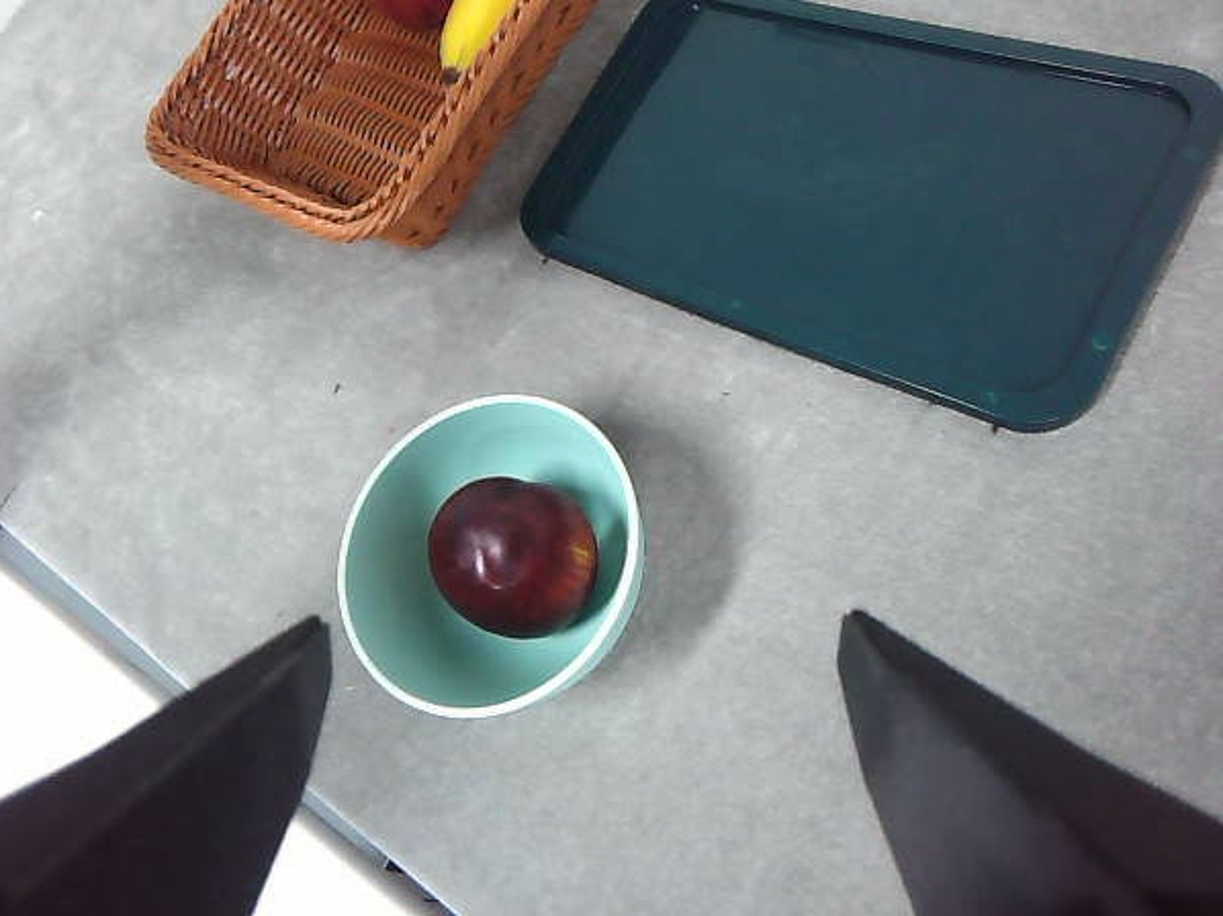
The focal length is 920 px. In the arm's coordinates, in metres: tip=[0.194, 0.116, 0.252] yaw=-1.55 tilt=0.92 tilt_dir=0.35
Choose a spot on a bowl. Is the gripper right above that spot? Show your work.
Bowl: pixel (389, 610)
Going straight down, the gripper lands at: (842, 804)
Gap right in the image ~ -0.153 m
Gap up in the image ~ 0.067 m
Image right, in the arm's axes = (cos(yaw), sin(yaw)) = (cos(-1.55), sin(-1.55)) = (0.021, -1.000)
Image up, in the arm's axes = (-sin(yaw), cos(yaw)) = (1.000, 0.021)
Move = gap right * image right + gap up * image up = -0.153 * (0.021, -1.000) + 0.067 * (1.000, 0.021) = (0.064, 0.154) m
Goal = tip + move = (0.194, 0.116) + (0.064, 0.154) = (0.258, 0.270) m
Distance to move = sqrt(0.064**2 + 0.154**2) = 0.167 m
Lined up (within 0.02 m)? 0.167 >= 0.02, so no
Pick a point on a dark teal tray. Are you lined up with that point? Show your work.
Dark teal tray: pixel (876, 201)
Going straight down, the gripper lands at: (842, 804)
Gap right in the image ~ 0.044 m
Gap up in the image ~ 0.234 m
Image right, in the arm's axes = (cos(yaw), sin(yaw)) = (cos(-1.55), sin(-1.55)) = (0.021, -1.000)
Image up, in the arm's axes = (-sin(yaw), cos(yaw)) = (1.000, 0.021)
Move = gap right * image right + gap up * image up = 0.044 * (0.021, -1.000) + 0.234 * (1.000, 0.021) = (0.235, -0.039) m
Goal = tip + move = (0.194, 0.116) + (0.235, -0.039) = (0.429, 0.077) m
Distance to move = sqrt(0.235**2 + (-0.039)**2) = 0.238 m
Lined up (within 0.02 m)? 0.238 >= 0.02, so no
